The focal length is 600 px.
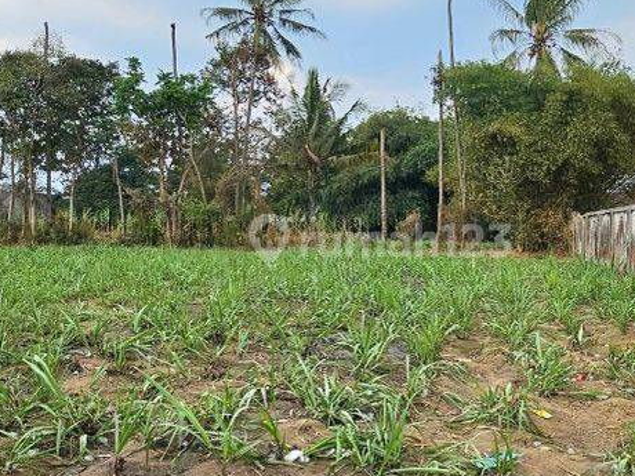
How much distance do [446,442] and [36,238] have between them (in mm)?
16056

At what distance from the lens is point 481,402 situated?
8.22 ft

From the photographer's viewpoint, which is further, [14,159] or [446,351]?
[14,159]

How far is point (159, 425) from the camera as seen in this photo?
2.19 m

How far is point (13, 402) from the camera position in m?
2.47

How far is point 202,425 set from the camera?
227 centimetres

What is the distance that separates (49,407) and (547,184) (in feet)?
46.3

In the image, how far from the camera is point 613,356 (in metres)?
3.13

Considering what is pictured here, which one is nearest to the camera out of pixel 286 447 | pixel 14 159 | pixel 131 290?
pixel 286 447

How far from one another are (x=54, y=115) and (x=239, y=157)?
6.01 metres

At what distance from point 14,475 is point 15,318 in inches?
75.0

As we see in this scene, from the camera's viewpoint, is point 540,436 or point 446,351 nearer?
point 540,436

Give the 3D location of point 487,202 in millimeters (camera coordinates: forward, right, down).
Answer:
(15534, 4498, -948)

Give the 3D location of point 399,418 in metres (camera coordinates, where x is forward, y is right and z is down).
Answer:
(2.19, 0.30, 0.66)

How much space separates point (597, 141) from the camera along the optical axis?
13.9 meters

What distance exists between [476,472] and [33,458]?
4.76 feet

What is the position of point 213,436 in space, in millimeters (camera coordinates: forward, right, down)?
(2158, -360, 696)

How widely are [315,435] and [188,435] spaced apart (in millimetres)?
450

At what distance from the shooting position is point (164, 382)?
2.70 m

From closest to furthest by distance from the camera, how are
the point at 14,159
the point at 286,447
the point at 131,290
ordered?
the point at 286,447 → the point at 131,290 → the point at 14,159

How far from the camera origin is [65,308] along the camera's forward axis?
161 inches

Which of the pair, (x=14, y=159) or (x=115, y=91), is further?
(x=14, y=159)

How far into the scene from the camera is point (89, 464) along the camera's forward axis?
2.07 m
